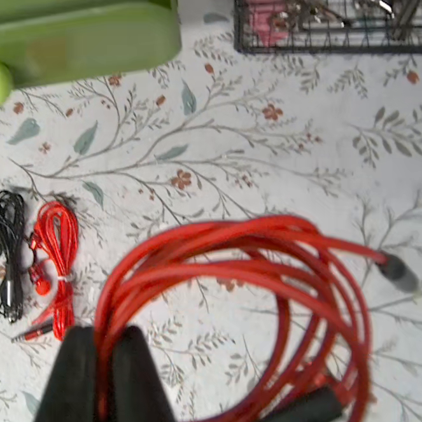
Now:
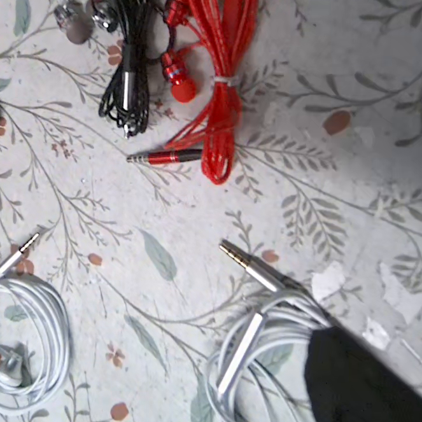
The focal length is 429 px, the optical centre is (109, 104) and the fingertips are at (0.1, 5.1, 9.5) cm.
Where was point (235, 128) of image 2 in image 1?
[72, 305]
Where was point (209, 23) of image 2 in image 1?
[52, 246]
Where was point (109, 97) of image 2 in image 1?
out of view
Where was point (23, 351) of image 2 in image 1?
out of view
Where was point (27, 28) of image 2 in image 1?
out of view
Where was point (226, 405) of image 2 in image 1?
out of view
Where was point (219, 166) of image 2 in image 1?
[63, 330]
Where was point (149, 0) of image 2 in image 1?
[19, 235]
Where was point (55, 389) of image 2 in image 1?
out of view
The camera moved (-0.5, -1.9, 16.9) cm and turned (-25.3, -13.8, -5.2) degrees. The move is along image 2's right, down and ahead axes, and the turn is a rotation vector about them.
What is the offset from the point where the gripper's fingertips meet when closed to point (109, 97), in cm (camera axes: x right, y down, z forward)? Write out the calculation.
In image 1: out of view, so can't triangulate
Estimated depth ≈ 21.0 cm
Right of the camera = (x − centre x) × depth ÷ focal length = (109 − 109) × 21.0 ÷ 429 = 0.0 cm
Down from the camera = (y − centre y) × depth ÷ focal length = (97 − 104) × 21.0 ÷ 429 = -0.3 cm
From the fingertips = (right, down, depth) − fingertips = (0.0, -0.3, 21.0) − (0.1, 5.1, 9.5) = (-0.1, -5.4, 11.5) cm
Between the fingers? no
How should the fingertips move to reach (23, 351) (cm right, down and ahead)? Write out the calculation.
In image 1: out of view, so can't triangulate
Estimated depth ≈ 24.6 cm
Right of the camera ≈ -4.9 cm
Down from the camera ≈ 13.2 cm
From the fingertips = (right, down, depth) − fingertips = (-4.9, 13.2, 24.6) − (0.1, 5.1, 9.5) = (-5.0, 8.1, 15.1) cm
Between the fingers? no
